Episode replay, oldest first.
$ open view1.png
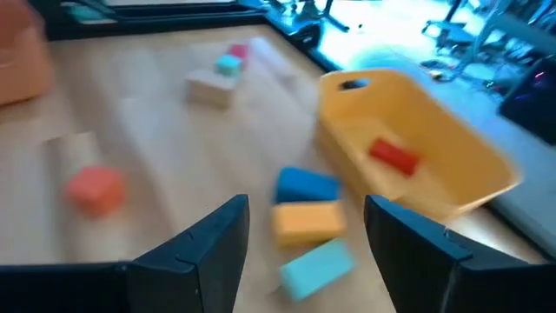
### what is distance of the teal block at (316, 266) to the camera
0.24 meters

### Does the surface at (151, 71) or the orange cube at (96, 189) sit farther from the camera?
the surface at (151, 71)

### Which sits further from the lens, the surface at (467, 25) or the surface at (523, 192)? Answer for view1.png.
the surface at (467, 25)

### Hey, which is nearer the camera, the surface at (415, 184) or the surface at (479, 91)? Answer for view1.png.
the surface at (415, 184)

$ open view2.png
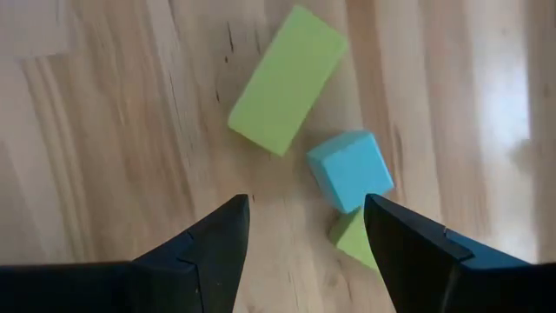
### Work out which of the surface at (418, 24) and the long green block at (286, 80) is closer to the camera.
the long green block at (286, 80)

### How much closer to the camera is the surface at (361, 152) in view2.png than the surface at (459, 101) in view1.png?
2.28 meters

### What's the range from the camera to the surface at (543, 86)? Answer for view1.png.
2.11 meters

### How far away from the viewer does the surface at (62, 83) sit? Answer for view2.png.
0.13 meters

